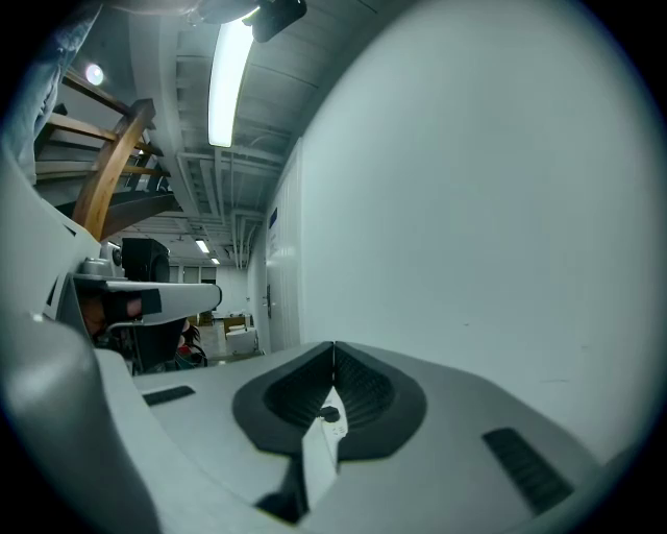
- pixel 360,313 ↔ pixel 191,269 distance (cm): 531.4
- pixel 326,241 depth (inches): 22.1
